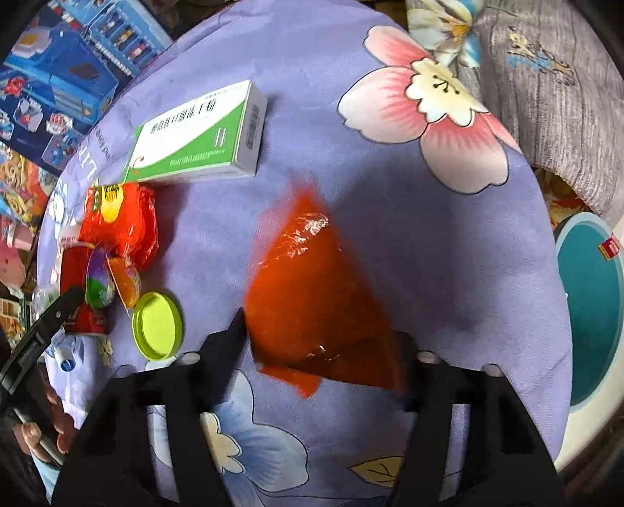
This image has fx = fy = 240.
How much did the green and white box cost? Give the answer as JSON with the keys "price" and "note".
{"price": null, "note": "The photo doesn't show what the box cost, so I can't tell."}
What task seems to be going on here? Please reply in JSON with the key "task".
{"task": "using a gripper to pick up or put down an orange-red plastic packet over a purple floral surface"}
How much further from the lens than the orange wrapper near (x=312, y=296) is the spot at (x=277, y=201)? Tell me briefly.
by 6.7 cm
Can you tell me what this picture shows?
A black gripper is at a crinkly orange-red plastic packet above a purple floral surface, with a green and white box, a red packet, a yellow-green lid and other small items nearby.
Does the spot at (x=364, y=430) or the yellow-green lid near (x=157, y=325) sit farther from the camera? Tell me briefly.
That would be the yellow-green lid near (x=157, y=325).
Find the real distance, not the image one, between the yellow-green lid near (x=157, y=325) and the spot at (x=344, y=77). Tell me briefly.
Looks like 24.7 cm.
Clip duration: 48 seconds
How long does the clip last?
The clip lasts 48 seconds.
